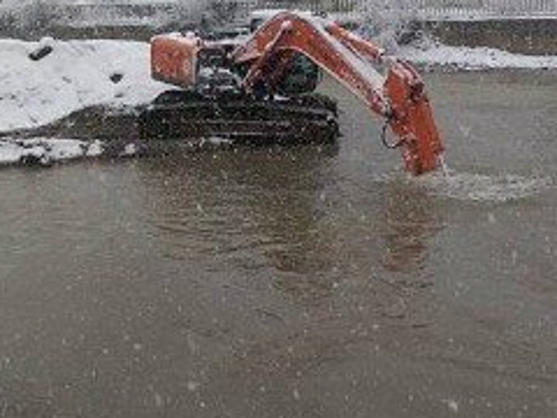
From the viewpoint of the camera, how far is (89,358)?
9831 mm

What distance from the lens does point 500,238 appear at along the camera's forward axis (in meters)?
13.2

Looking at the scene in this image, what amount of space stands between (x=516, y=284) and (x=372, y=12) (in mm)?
26430

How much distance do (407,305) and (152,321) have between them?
2.49 meters

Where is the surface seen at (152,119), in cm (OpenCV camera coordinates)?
(-226, -160, 2001)

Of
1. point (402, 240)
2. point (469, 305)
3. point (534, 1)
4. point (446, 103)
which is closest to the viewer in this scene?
point (469, 305)

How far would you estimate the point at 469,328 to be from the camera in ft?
33.5

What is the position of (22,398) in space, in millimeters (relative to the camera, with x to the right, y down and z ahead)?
(-2055, 1515, 8975)

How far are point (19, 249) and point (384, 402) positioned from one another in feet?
21.0

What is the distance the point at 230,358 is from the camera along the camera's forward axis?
9.69 m

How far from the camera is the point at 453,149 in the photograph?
1926cm

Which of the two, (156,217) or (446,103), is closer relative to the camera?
(156,217)

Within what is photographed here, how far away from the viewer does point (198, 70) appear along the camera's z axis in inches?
775

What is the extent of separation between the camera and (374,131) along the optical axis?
20.9m

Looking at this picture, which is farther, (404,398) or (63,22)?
(63,22)

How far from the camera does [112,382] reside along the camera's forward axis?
30.4 feet

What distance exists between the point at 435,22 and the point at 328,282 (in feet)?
85.5

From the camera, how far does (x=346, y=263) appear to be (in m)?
12.4

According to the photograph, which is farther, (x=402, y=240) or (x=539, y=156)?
(x=539, y=156)

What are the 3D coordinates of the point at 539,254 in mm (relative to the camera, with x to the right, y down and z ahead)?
(2935, 507, 12539)

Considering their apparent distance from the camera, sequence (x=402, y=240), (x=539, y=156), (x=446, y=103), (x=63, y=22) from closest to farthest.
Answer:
(x=402, y=240)
(x=539, y=156)
(x=446, y=103)
(x=63, y=22)

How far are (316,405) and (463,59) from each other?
27.2 m

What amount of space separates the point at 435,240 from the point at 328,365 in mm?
4230
